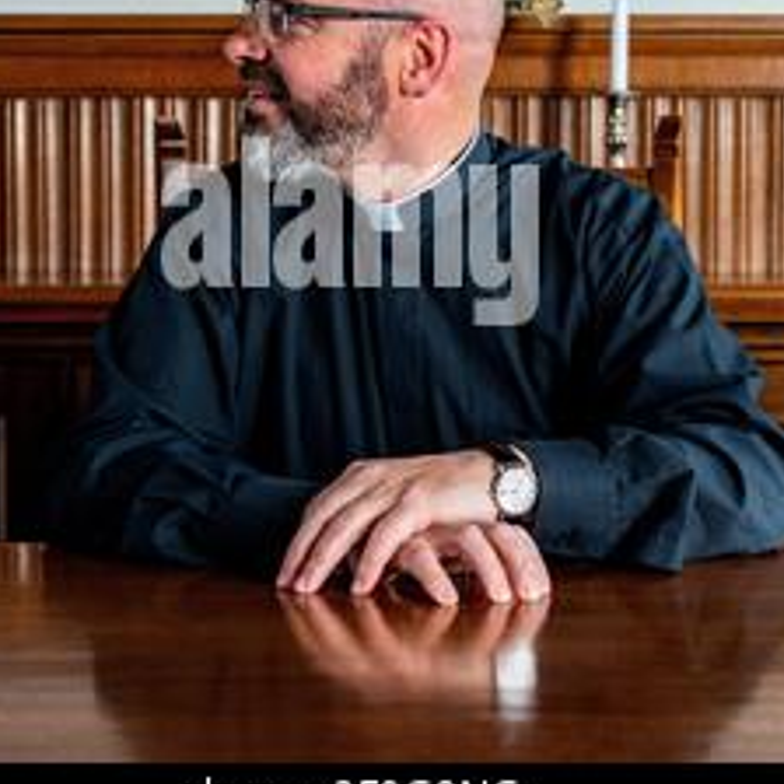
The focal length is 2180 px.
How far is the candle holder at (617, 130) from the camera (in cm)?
412.1
